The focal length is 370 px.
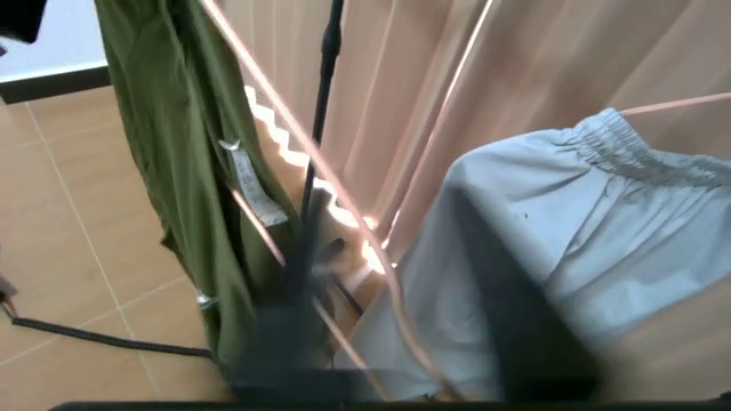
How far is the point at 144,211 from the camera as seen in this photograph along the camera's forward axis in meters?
1.283

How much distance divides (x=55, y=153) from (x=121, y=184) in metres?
0.304

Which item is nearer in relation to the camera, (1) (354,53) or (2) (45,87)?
(1) (354,53)

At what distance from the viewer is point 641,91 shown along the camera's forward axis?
1.784 ft

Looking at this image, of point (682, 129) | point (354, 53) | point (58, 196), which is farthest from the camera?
point (58, 196)

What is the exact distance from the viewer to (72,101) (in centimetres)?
155.2

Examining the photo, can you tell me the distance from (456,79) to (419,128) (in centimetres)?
16.2

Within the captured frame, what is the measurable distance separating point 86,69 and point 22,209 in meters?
0.716

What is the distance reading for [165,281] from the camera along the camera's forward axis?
1.144 meters

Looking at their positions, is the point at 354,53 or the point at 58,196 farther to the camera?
the point at 58,196

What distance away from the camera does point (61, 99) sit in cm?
154.8

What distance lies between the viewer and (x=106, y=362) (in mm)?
983

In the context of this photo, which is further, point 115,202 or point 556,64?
point 115,202

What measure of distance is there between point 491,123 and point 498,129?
0.063 ft

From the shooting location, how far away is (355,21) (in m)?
0.870

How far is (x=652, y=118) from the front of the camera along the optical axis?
0.551 meters

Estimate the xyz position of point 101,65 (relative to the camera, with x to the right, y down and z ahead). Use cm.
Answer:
(-116.7, -62.1, 164.6)

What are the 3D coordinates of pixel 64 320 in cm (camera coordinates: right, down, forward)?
(-83.6, 32.5, 103.2)

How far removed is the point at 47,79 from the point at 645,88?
2.032 metres

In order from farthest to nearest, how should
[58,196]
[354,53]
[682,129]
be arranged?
[58,196]
[354,53]
[682,129]

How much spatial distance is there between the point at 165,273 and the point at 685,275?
4.066ft

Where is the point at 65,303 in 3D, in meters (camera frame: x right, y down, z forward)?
(-0.856, 0.284, 1.061)

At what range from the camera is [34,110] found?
58.74 inches
